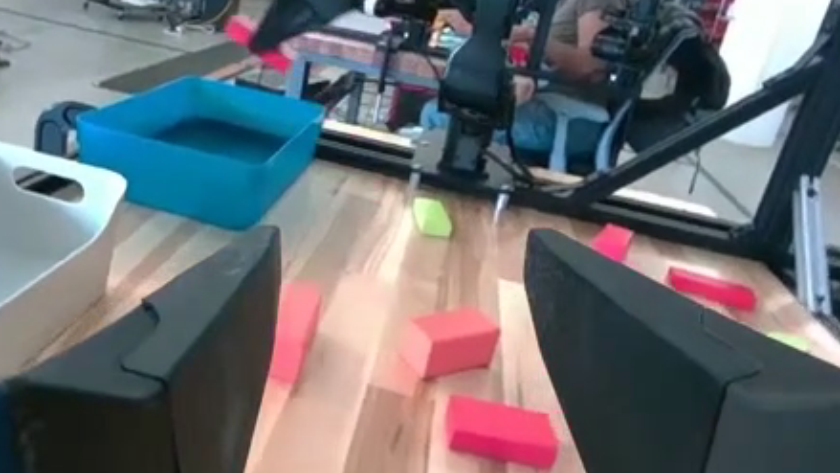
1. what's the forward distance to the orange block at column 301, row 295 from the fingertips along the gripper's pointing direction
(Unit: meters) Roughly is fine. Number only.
0.26
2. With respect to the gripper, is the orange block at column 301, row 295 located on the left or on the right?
left
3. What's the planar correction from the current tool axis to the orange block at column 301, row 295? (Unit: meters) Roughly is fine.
left 0.05; down 0.18
